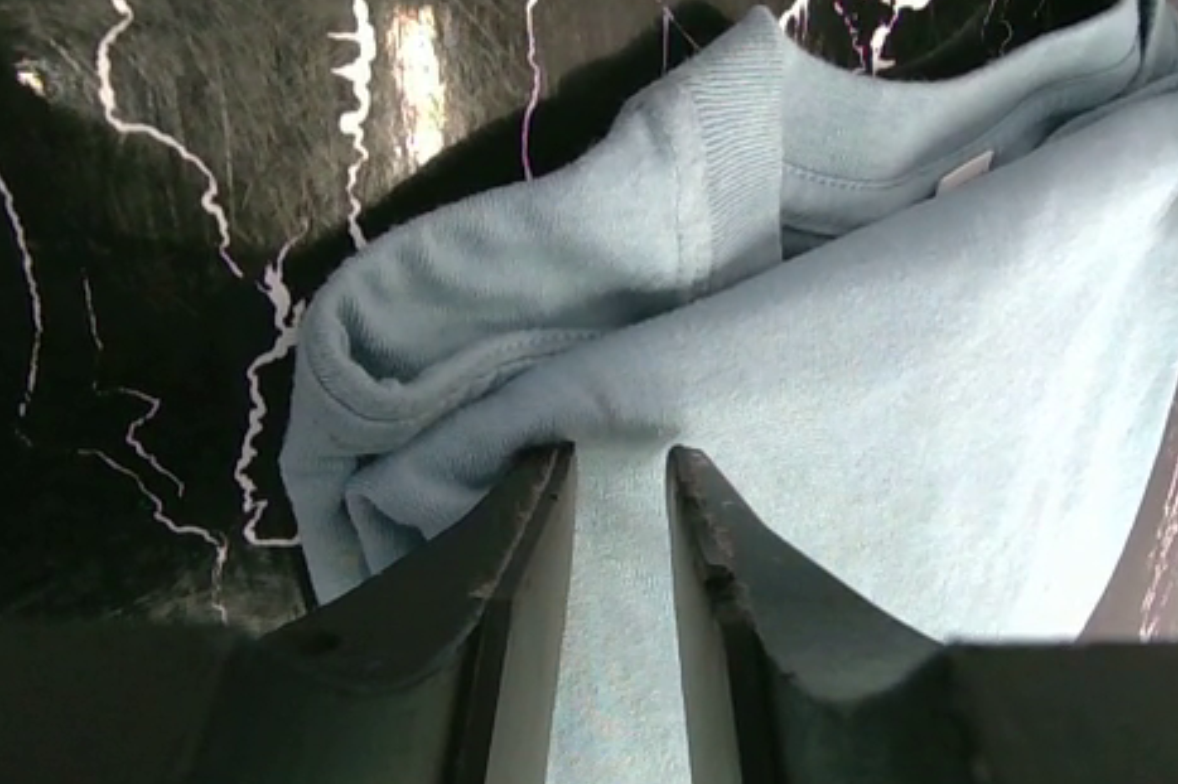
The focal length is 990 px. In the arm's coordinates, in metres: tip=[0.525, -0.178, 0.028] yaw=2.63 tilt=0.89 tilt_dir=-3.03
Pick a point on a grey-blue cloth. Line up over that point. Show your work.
Grey-blue cloth: at (919, 376)
Where the gripper would land: (611, 464)
Gap right in the image ~ 0.063 m
Gap up in the image ~ 0.000 m
Image right, in the arm's axes = (cos(yaw), sin(yaw)) = (cos(2.63), sin(2.63)) = (-0.872, 0.490)
Image up, in the arm's axes = (-sin(yaw), cos(yaw)) = (-0.490, -0.872)
Move = gap right * image right + gap up * image up = 0.063 * (-0.872, 0.490) + 0.000 * (-0.490, -0.872) = (-0.055, 0.031) m
Target = tip + move = (0.525, -0.178) + (-0.055, 0.031) = (0.470, -0.147) m
Distance to move = sqrt((-0.055)**2 + 0.031**2) = 0.063 m
Lined up to begin with (within 0.02 m)? 0.063 >= 0.02, so no
